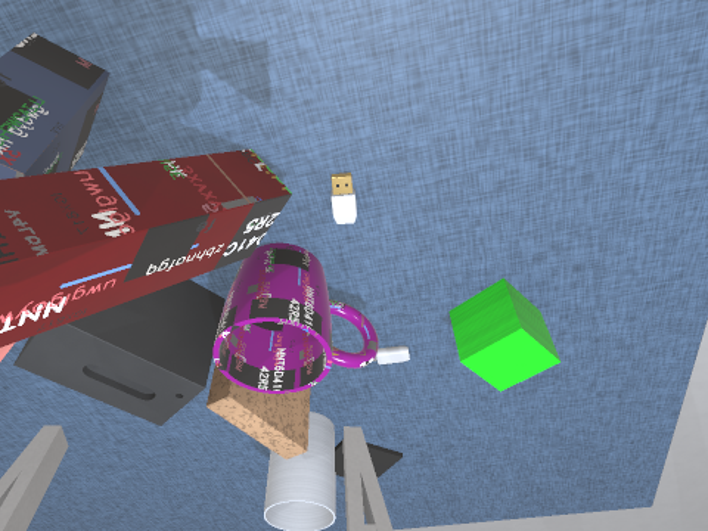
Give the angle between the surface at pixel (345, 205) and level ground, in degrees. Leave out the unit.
0
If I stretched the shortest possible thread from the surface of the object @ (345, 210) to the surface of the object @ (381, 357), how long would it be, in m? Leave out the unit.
0.130
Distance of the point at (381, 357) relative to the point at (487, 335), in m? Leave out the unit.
0.095
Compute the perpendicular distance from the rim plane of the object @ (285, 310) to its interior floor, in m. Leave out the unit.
0.071
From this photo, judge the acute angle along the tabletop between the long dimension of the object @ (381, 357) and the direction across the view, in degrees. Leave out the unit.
10
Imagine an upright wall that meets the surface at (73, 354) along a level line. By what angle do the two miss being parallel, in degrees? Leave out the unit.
90
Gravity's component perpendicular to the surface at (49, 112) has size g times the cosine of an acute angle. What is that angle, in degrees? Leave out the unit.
90
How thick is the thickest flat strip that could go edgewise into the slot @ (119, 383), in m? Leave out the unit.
0.014
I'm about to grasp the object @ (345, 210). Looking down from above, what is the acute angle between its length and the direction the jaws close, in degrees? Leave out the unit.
83
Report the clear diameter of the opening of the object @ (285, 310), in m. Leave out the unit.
0.065
